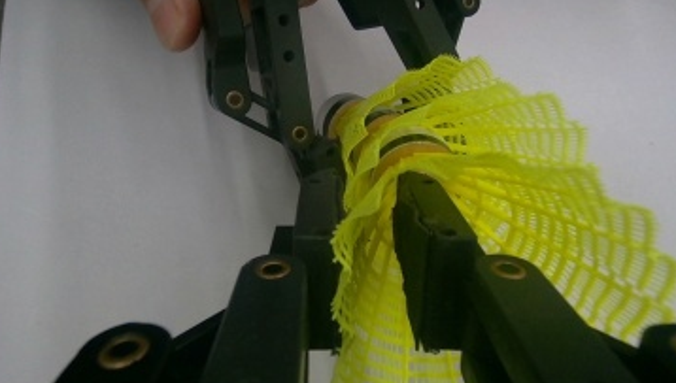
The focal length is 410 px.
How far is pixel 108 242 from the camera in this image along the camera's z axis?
15.0cm

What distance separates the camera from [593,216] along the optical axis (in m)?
0.10

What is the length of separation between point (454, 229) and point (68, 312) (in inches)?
5.19

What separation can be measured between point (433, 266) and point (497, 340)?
0.060 ft

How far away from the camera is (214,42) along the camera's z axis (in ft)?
0.36

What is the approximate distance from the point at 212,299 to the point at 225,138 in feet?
0.23

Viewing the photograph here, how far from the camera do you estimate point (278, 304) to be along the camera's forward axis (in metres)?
0.06

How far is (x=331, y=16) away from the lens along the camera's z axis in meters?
0.23

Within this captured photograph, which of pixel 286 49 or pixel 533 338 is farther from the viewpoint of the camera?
pixel 286 49

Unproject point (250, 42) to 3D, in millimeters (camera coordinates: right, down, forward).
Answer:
(-26, -45, 122)

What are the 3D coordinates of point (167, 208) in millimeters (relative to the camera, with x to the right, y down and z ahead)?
(-67, 7, 160)

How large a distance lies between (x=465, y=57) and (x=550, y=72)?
2.32 inches

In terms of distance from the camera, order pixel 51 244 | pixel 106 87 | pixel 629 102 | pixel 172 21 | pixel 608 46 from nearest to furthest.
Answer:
1. pixel 172 21
2. pixel 51 244
3. pixel 106 87
4. pixel 629 102
5. pixel 608 46

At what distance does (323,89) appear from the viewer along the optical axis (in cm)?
20.3

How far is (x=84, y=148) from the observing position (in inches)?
6.35

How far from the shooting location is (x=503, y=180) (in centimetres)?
12.3

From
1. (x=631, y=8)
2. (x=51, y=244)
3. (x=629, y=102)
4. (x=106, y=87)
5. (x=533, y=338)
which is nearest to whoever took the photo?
(x=533, y=338)

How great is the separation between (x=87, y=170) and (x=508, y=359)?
6.32 inches

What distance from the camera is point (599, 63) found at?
0.887 feet

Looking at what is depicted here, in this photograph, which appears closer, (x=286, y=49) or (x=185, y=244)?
(x=286, y=49)

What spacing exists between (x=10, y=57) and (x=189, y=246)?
114 millimetres

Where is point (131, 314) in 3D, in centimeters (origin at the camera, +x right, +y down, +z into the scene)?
(-7.2, 4.2, 14.2)

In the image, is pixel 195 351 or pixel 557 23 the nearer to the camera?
pixel 195 351
